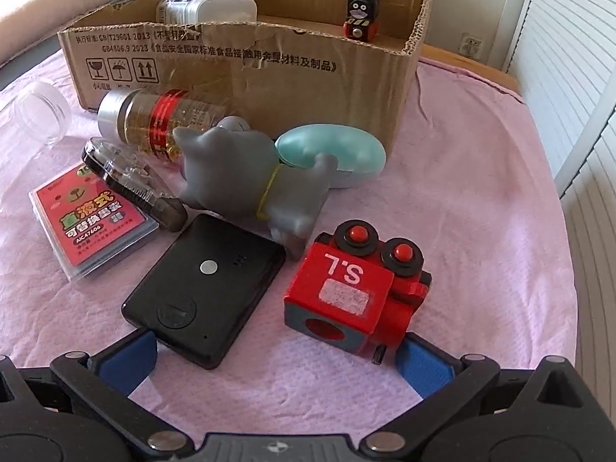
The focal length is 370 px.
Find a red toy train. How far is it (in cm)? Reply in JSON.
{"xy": [354, 295], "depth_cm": 13.4}
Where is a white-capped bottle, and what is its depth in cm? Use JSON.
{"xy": [211, 10], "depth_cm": 25.3}
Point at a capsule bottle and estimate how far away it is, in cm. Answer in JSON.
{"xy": [161, 119], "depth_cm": 18.7}
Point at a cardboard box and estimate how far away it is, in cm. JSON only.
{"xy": [240, 62], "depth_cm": 18.6}
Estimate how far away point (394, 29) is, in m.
0.335
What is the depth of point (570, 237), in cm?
42.5
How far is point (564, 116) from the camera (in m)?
0.541
